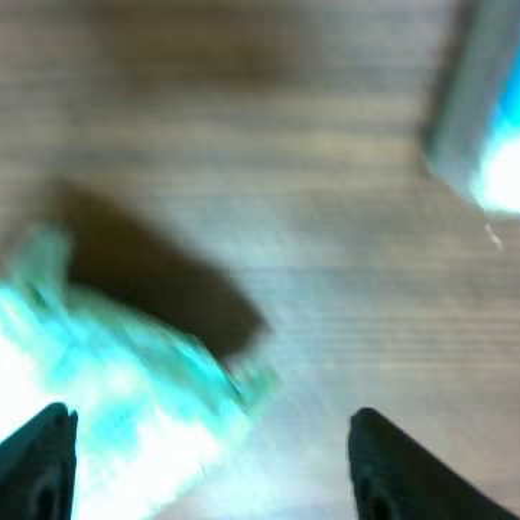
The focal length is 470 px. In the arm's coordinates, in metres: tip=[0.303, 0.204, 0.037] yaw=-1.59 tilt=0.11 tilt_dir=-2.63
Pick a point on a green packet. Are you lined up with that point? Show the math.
Green packet: at (174, 412)
Going straight down, the gripper lands at: (217, 306)
Error right in the image ≈ -0.012 m
Error up in the image ≈ -0.013 m
Image right, in the arm's axes = (cos(yaw), sin(yaw)) = (cos(-1.59), sin(-1.59)) = (-0.019, -1.000)
Image up, in the arm's axes = (-sin(yaw), cos(yaw)) = (1.000, -0.019)
Move = error right · image right + error up · image up = -0.012 · (-0.019, -1.000) + (-0.013) · (1.000, -0.019) = (-0.013, 0.012) m
Goal = tip + move = (0.303, 0.204) + (-0.013, 0.012) = (0.290, 0.216) m
Distance to move = √((-0.013)² + 0.012²) = 0.018 m
Lined up (within 0.02 m)? 0.018 < 0.02, so yes
